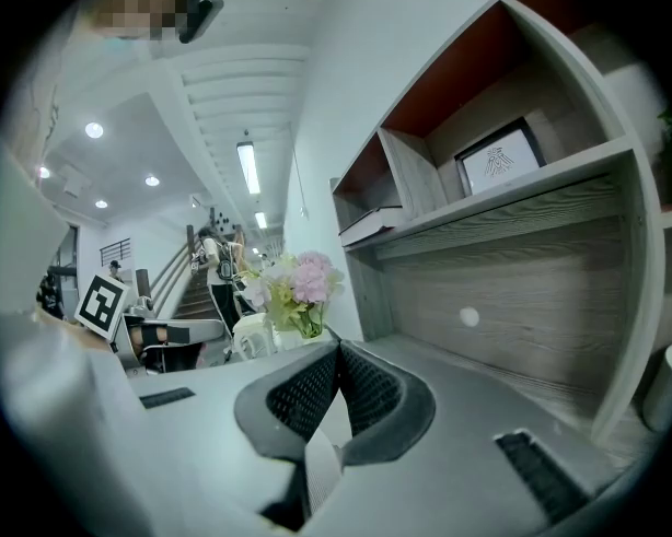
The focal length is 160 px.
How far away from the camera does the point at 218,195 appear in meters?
2.47

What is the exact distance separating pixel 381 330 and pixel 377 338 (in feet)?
0.11

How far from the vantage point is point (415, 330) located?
49.0 cm

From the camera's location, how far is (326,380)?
3.65 inches

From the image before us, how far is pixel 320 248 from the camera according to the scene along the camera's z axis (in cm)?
141.3

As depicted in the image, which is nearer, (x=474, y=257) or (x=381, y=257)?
(x=474, y=257)

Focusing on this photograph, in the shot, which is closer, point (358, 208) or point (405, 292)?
point (405, 292)

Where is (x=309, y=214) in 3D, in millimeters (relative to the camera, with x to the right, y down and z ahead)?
(-259, -513, 1526)

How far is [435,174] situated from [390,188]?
16.3 centimetres

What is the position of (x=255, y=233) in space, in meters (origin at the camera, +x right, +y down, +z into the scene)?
(-2.089, -0.897, 4.001)

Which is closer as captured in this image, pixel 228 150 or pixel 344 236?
pixel 344 236

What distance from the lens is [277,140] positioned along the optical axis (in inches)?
73.43

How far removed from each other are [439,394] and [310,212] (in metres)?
1.53

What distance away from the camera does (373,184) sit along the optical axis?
0.51 metres

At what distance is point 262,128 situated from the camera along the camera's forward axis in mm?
1604

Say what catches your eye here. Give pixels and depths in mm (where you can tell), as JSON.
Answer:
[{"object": "flowers", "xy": [293, 291]}, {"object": "book", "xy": [374, 221], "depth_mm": 336}]

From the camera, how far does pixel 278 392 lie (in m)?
0.06

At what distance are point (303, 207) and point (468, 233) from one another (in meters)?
1.64
